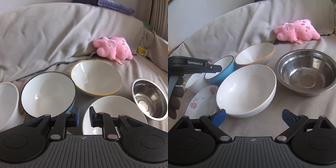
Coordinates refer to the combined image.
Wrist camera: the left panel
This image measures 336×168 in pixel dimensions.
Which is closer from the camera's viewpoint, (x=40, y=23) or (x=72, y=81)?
(x=72, y=81)

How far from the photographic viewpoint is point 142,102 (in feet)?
1.012

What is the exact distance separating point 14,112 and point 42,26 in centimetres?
31.1

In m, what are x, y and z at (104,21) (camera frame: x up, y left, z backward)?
(0.328, -0.110, -0.425)

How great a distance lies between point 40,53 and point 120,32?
18.92 inches

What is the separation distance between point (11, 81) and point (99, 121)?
388 mm

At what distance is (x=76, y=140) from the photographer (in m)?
0.057

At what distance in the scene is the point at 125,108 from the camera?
0.792ft

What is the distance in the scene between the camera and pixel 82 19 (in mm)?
352

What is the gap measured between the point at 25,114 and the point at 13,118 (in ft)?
0.228

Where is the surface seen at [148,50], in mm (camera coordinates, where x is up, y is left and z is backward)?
(268, -516, -617)

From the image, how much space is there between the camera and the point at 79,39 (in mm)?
405

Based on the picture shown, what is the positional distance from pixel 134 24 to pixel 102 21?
316mm

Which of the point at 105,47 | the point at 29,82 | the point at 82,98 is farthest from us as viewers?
the point at 105,47

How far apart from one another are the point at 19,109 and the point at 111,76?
0.956ft

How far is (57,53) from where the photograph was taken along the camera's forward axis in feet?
1.290

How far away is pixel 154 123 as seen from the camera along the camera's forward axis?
0.255 metres

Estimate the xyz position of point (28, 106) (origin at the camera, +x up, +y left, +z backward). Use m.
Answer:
(-0.055, 0.135, -0.202)

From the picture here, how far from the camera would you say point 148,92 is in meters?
0.311

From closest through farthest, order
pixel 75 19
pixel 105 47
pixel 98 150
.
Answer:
pixel 98 150
pixel 75 19
pixel 105 47

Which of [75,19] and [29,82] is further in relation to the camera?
[75,19]

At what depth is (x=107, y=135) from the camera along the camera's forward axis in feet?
0.199

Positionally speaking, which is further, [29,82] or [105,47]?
[105,47]
